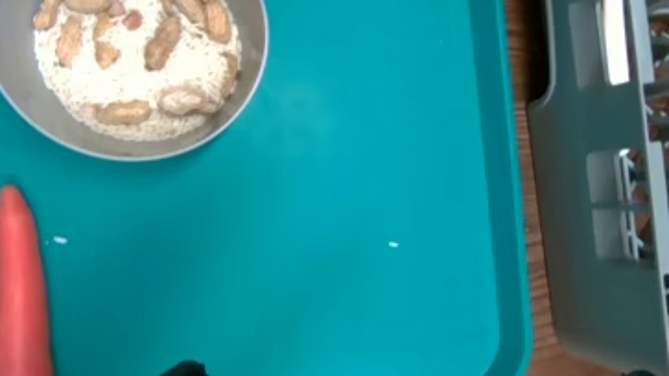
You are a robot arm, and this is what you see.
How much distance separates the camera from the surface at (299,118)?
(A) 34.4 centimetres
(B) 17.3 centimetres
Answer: A
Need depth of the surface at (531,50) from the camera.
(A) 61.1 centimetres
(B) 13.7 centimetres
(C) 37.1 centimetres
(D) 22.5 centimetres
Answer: C
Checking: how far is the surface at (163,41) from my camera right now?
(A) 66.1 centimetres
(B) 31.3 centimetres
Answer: B
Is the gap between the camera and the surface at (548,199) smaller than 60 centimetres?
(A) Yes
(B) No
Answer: A
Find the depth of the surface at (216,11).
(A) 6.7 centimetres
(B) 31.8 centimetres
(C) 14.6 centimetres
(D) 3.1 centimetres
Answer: B
